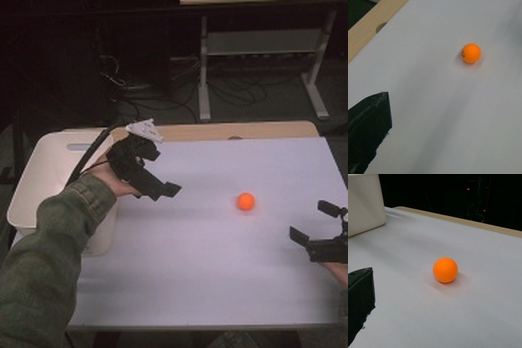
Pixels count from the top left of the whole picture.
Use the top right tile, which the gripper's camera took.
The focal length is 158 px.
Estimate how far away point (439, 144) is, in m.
0.270
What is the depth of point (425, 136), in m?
0.277
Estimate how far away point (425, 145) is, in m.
0.271
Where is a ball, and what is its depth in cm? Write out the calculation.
Location: (471, 53)
Opposite edges: (471, 43), (471, 64)
Span in the image = 64 - 43 = 21 px
Actual span: about 4.2 cm
Depth = focal length * actual span / span in the image = 158 * 4.2 / 21 = 31.6 cm
